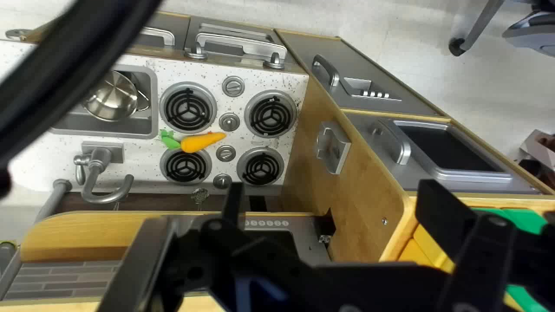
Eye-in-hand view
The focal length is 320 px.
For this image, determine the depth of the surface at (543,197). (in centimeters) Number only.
44.6
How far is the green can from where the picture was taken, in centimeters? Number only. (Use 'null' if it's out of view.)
null
